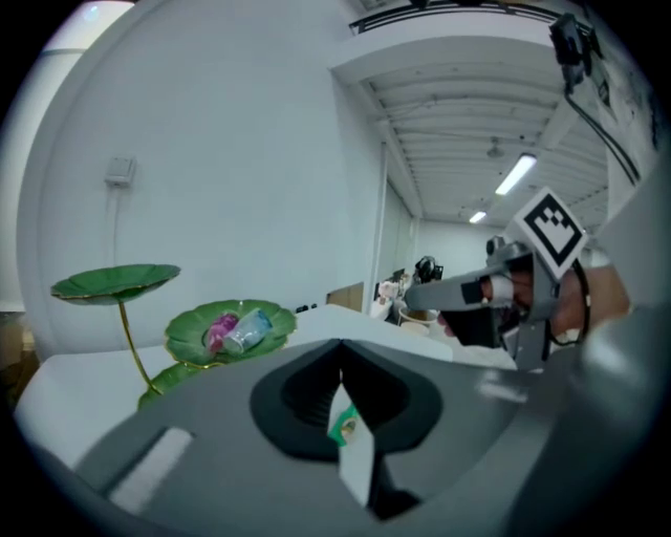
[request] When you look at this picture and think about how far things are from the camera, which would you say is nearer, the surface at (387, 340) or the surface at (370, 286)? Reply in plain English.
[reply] The surface at (387, 340) is in front.
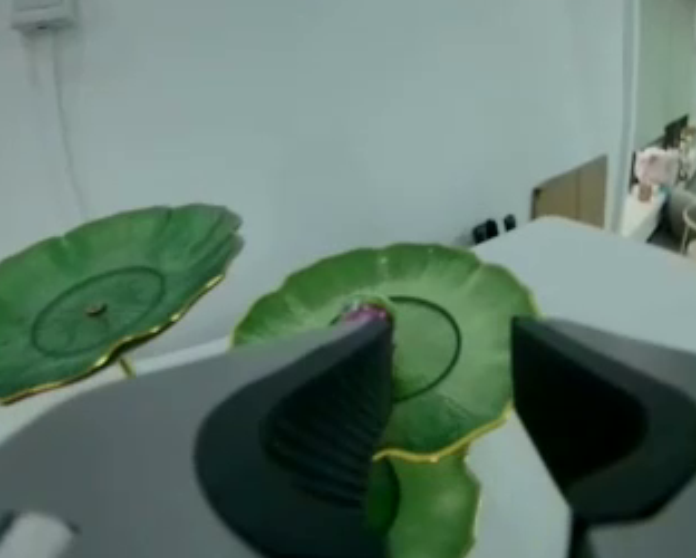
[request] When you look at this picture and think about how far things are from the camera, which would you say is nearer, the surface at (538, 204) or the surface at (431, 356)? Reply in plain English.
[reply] The surface at (431, 356) is in front.
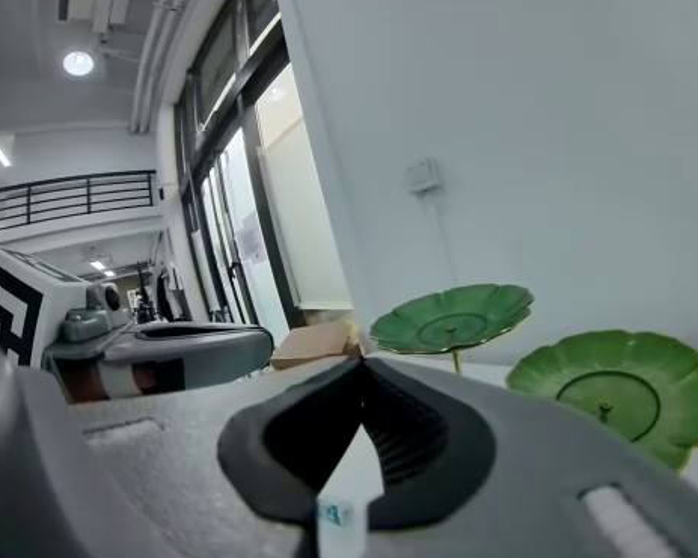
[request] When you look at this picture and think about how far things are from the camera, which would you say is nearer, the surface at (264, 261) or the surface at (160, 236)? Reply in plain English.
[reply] The surface at (264, 261) is in front.
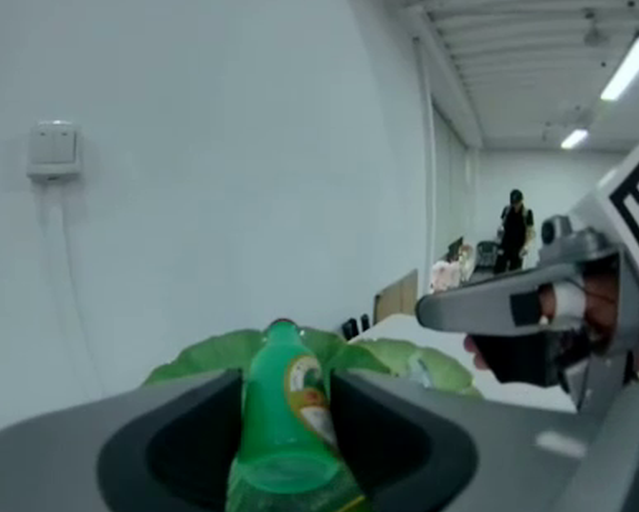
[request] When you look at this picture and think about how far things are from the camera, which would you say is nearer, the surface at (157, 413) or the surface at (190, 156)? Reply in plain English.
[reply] The surface at (157, 413) is in front.
